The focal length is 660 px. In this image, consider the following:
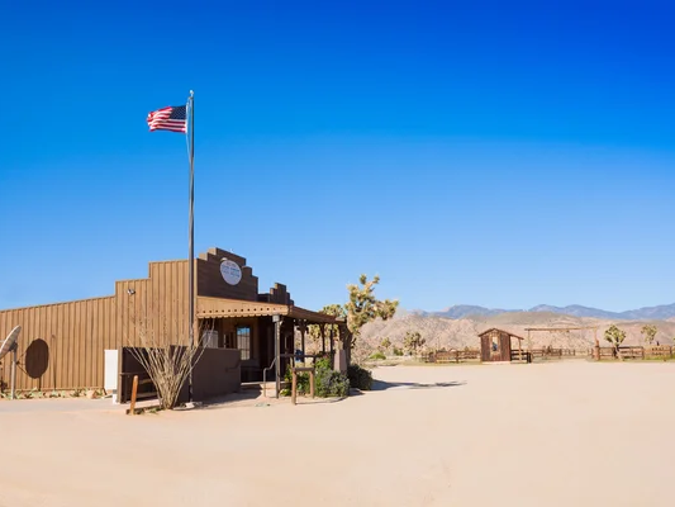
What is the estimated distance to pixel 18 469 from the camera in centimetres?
830

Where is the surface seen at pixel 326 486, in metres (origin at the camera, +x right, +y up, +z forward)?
(-0.14, -2.87, 8.12)

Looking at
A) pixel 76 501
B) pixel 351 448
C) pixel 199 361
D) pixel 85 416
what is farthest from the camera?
pixel 199 361

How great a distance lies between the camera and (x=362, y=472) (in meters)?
8.85

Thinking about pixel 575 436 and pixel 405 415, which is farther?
pixel 405 415

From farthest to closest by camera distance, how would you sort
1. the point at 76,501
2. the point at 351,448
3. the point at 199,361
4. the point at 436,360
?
the point at 436,360
the point at 199,361
the point at 351,448
the point at 76,501

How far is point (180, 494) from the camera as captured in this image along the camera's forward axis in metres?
7.54

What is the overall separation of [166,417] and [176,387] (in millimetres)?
1508

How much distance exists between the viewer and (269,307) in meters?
18.9

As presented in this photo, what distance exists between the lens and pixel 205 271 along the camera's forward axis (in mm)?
21764

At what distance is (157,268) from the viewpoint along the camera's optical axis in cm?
2199

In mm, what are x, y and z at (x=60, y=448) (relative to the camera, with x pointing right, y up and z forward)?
(-4030, -2827, 9638)

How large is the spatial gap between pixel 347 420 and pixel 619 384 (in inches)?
542

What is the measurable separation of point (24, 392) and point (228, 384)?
7929 millimetres

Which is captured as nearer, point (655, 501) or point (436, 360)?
point (655, 501)

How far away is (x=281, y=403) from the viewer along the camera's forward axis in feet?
53.9

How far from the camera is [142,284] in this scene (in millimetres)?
22074

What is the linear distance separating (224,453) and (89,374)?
13840mm

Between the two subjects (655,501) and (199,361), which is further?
(199,361)

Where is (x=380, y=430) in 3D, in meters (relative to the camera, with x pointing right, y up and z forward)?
(0.81, -3.31, 12.31)

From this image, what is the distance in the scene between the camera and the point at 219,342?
72.7 feet

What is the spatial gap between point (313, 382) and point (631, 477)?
10069mm

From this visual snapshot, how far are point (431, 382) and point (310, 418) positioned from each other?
44.2ft
